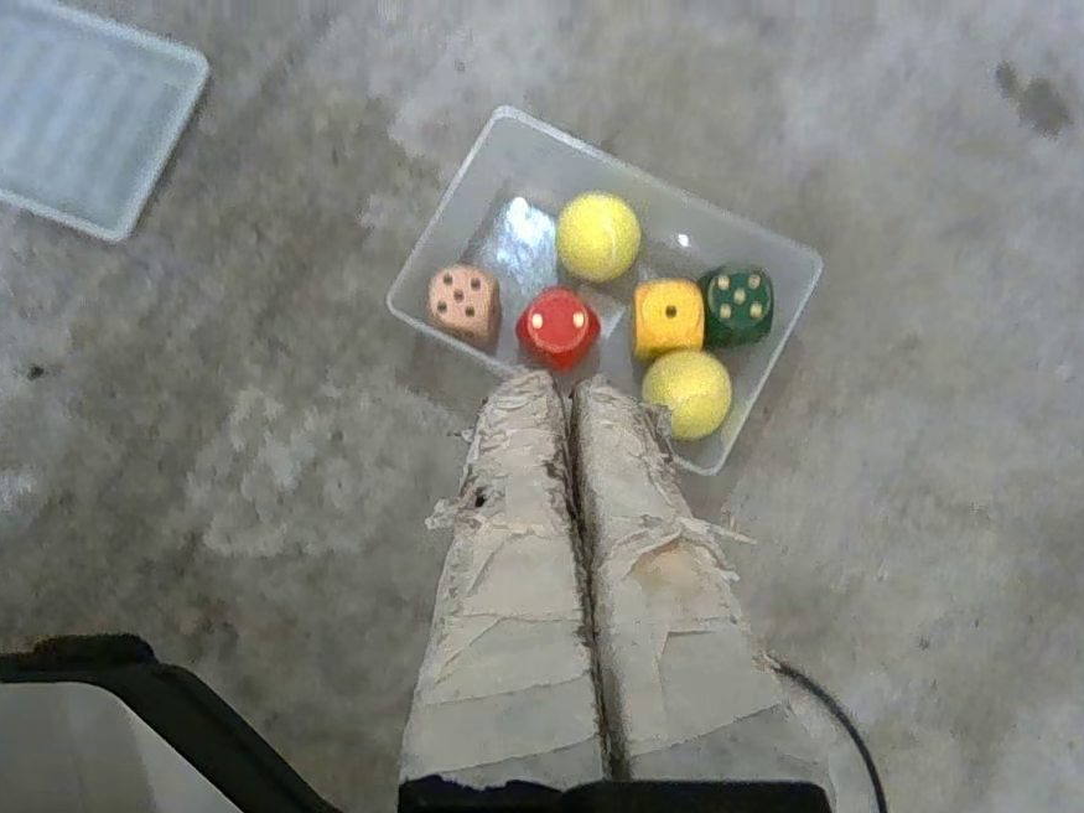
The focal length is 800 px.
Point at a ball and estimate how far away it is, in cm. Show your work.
Pixel: (600, 231)
Edge pixels: (598, 192), (598, 281)
Span in pixels = 281 - 192 = 89 px
True span ~ 6.5 cm
Depth = focal length * true span / span in pixels = 800 * 6.5 / 89 = 58.4 cm
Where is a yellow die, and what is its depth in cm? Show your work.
Pixel: (667, 295)
Edge pixels: (668, 279), (668, 350)
Span in pixels = 350 - 279 = 71 px
True span ~ 5.2 cm
Depth = focal length * true span / span in pixels = 800 * 5.2 / 71 = 58.6 cm
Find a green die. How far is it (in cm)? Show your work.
Pixel: (737, 286)
Edge pixels: (733, 266), (741, 343)
Span in pixels = sqrt((741 - 733)**2 + (343 - 266)**2) = 77 px
True span ~ 5.6 cm
Depth = focal length * true span / span in pixels = 800 * 5.6 / 77 = 58.2 cm
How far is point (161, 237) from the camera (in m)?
0.674
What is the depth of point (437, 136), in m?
0.671
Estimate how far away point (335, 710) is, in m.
0.609
